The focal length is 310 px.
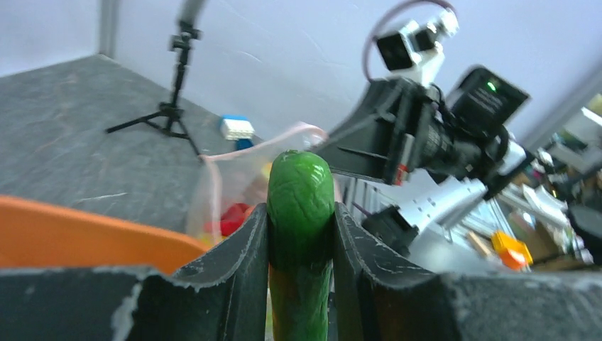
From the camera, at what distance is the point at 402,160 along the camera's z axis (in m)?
0.284

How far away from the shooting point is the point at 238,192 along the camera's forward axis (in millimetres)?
273

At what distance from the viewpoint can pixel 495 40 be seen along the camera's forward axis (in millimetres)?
609

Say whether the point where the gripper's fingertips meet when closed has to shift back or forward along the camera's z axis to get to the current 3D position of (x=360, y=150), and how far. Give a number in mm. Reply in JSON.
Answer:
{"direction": "forward", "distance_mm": 137}

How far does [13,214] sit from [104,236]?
0.067 metres

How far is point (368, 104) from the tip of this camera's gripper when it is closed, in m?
0.185

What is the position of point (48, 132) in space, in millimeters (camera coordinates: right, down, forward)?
(-437, -66, 516)

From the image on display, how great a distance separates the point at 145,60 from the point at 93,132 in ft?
1.046

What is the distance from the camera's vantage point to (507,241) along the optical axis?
875mm

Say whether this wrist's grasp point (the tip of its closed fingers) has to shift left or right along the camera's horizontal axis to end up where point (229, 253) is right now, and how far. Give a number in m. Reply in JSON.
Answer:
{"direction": "left", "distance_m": 0.019}

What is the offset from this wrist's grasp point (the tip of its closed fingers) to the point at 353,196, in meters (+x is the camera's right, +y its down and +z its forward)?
(0.120, 0.044, 0.618)

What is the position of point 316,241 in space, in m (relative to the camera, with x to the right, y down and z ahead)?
(0.003, 0.022, 0.096)

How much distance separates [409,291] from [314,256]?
0.053 metres

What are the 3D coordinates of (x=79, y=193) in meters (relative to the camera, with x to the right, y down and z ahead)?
(-0.341, 0.033, 0.457)

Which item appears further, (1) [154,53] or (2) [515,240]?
(2) [515,240]

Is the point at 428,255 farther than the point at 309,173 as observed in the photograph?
Yes

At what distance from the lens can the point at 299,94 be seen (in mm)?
750

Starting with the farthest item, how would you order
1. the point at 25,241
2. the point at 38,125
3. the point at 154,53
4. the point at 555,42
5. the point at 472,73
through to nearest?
the point at 154,53
the point at 555,42
the point at 38,125
the point at 472,73
the point at 25,241

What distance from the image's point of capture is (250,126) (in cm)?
74.9

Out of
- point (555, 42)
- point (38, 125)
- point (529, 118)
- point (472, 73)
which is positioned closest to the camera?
point (472, 73)

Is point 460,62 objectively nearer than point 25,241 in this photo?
No

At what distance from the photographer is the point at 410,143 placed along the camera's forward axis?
0.285 metres

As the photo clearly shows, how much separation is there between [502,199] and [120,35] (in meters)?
1.464

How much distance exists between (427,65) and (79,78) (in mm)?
713

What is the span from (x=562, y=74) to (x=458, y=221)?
1.305 ft

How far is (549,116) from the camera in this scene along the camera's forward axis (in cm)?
65.5

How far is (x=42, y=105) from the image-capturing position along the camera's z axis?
0.554 meters
